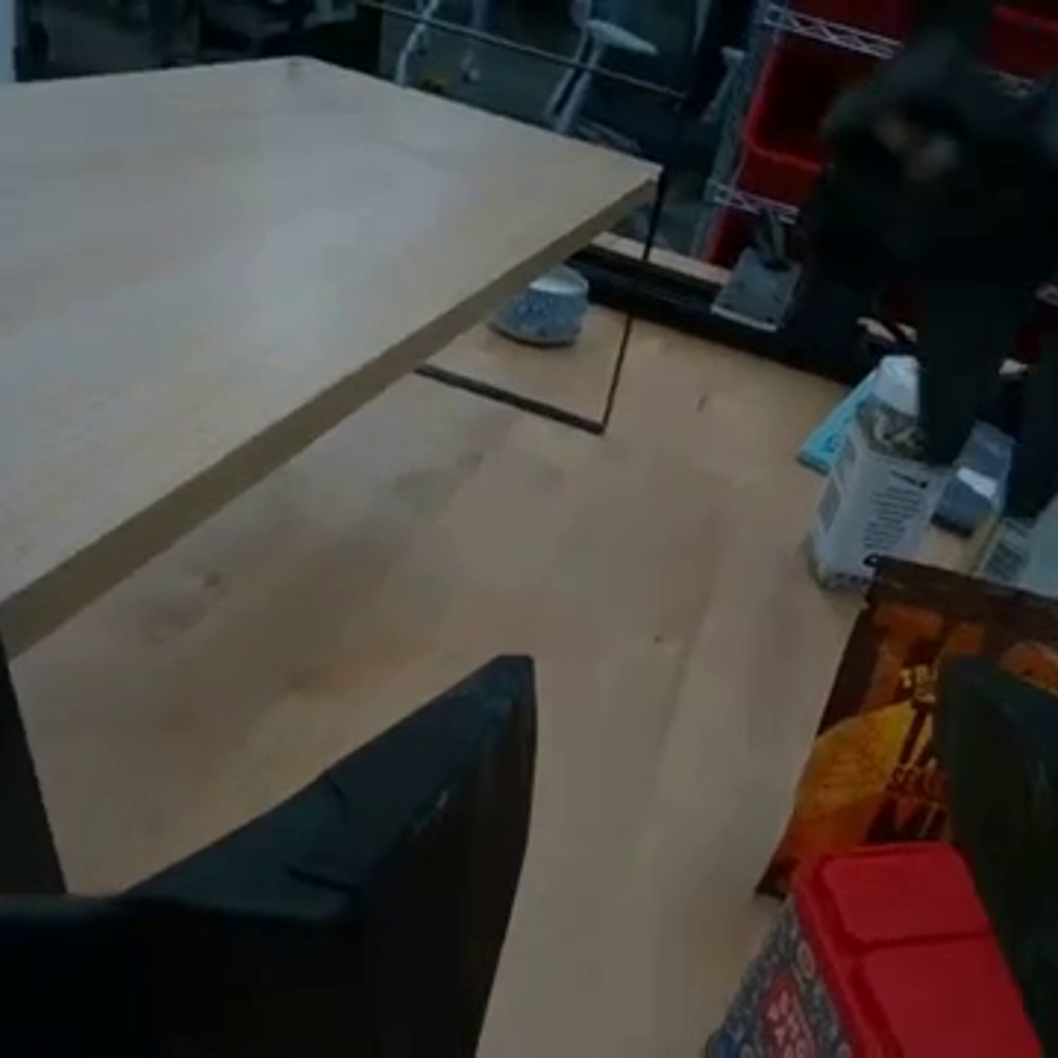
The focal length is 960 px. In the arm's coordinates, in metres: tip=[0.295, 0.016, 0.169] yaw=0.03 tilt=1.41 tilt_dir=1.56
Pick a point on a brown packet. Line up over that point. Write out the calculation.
Brown packet: pixel (944, 615)
Spot straight below the gripper: below the image
Gap right in the image ≈ 0.085 m
Gap up in the image ≈ 0.127 m
Image right, in the arm's axes = (cos(yaw), sin(yaw)) = (cos(0.03), sin(0.03)) = (1.000, 0.030)
Image up, in the arm's axes = (-sin(yaw), cos(yaw)) = (-0.030, 1.000)
Move = gap right × image right + gap up × image up = 0.085 × (1.000, 0.030) + 0.127 × (-0.030, 1.000) = (0.081, 0.130) m
Goal = tip + move = (0.295, 0.016) + (0.081, 0.130) = (0.376, 0.146) m
Distance to move = √(0.081² + 0.130²) = 0.153 m
Lined up before the move (within 0.02 m)? 0.153 ≥ 0.02, so no
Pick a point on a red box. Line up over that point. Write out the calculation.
Red box: pixel (877, 983)
Spot straight below the gripper: below the image
Gap right in the image ≈ 0.061 m
Gap up in the image ≈ 0.037 m
Image right, in the arm's axes = (cos(yaw), sin(yaw)) = (cos(0.03), sin(0.03)) = (1.000, 0.030)
Image up, in the arm's axes = (-sin(yaw), cos(yaw)) = (-0.030, 1.000)
Move = gap right × image right + gap up × image up = 0.061 × (1.000, 0.030) + 0.037 × (-0.030, 1.000) = (0.060, 0.039) m
Goal = tip + move = (0.295, 0.016) + (0.060, 0.039) = (0.355, 0.055) m
Distance to move = √(0.060² + 0.039²) = 0.072 m
Lined up before the move (within 0.02 m)? 0.072 ≥ 0.02, so no
